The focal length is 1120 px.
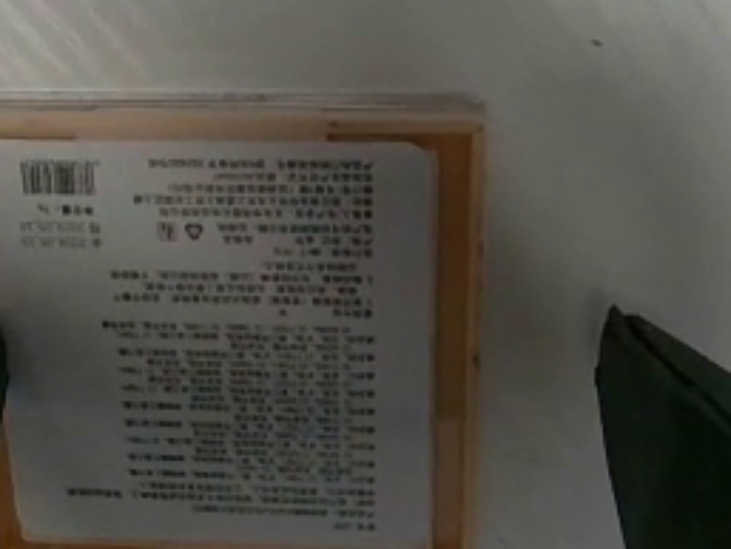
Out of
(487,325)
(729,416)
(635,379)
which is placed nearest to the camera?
(729,416)

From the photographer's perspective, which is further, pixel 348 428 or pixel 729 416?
pixel 348 428

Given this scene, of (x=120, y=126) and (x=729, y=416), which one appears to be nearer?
(x=729, y=416)

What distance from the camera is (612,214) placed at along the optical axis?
146 mm

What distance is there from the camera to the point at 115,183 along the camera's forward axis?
14.2 cm

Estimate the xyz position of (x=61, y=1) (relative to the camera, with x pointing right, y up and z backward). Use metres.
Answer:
(-0.039, 0.035, -0.140)

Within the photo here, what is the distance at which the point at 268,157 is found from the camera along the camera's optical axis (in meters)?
0.139

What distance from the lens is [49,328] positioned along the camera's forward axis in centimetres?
15.1

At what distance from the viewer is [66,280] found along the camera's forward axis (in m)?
0.148

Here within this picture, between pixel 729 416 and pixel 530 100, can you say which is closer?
pixel 729 416

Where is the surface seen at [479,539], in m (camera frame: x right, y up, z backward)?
(0.017, -0.039, -0.167)

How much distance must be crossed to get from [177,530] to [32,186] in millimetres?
55

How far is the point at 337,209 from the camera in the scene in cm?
14.1

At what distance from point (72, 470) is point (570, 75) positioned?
0.089 m

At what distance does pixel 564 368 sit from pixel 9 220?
7.7cm

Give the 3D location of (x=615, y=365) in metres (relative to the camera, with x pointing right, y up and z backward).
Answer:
(0.032, -0.011, -0.142)

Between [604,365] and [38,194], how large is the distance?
0.255 ft

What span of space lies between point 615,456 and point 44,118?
85mm

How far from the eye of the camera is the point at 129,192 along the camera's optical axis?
142 millimetres

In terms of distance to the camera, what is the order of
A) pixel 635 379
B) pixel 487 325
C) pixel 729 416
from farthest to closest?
pixel 487 325 > pixel 635 379 > pixel 729 416

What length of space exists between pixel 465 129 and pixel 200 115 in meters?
0.033

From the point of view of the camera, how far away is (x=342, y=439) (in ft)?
0.509

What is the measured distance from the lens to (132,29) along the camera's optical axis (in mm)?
141
